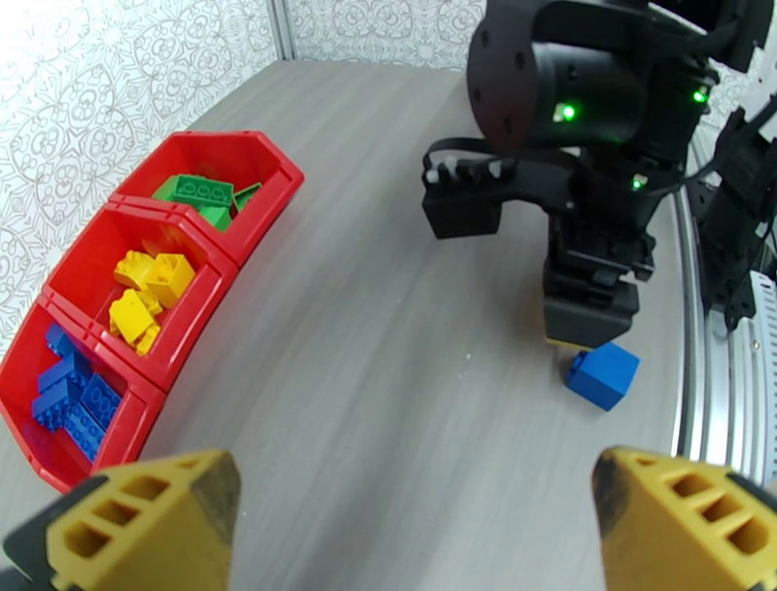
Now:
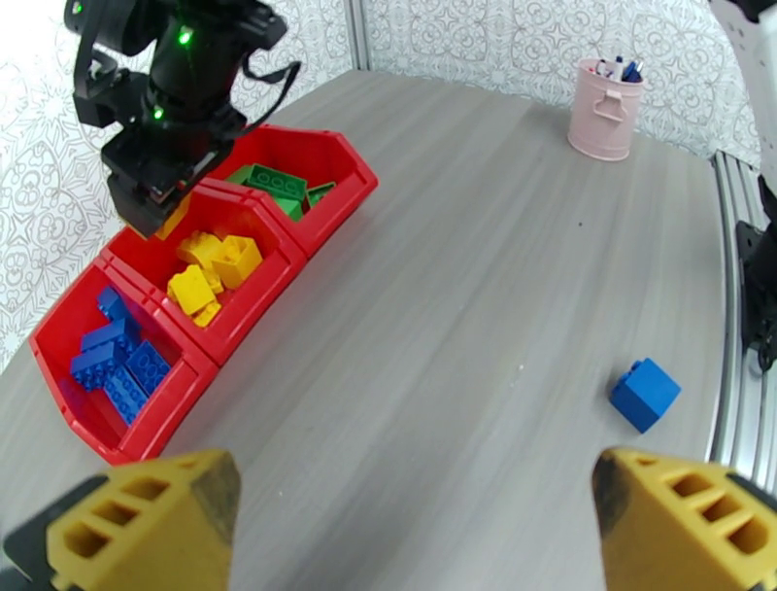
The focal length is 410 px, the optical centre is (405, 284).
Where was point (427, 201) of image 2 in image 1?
[357, 191]
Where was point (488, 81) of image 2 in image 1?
[415, 57]
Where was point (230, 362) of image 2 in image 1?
[176, 386]
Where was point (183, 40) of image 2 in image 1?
moved
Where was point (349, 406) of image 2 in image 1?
[297, 417]
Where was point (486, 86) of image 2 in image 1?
[413, 63]
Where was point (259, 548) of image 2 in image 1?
[235, 570]
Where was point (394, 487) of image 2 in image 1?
[353, 495]
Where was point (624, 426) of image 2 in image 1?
[587, 407]
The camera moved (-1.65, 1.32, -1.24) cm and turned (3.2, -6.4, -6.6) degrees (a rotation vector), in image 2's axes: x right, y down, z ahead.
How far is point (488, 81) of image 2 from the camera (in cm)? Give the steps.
In image 1: (415, 57)
Lens distortion: too large to triangulate
Estimated depth ≈ 68.4 cm
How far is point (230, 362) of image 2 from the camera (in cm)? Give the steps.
In image 1: (176, 386)
Lens distortion: too large to triangulate
Estimated depth ≈ 31.5 cm
